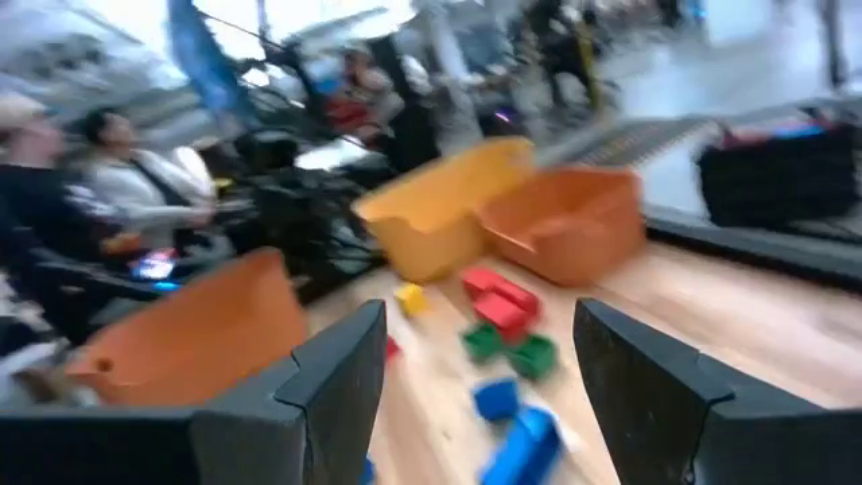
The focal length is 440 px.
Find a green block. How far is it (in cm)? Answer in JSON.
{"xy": [531, 356], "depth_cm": 37.1}
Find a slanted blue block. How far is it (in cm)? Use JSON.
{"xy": [494, 396], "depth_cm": 33.3}
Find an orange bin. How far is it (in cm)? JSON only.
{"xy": [156, 348], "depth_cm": 68.1}
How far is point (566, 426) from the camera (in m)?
0.318
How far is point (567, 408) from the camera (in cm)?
33.1
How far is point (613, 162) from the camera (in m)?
3.431
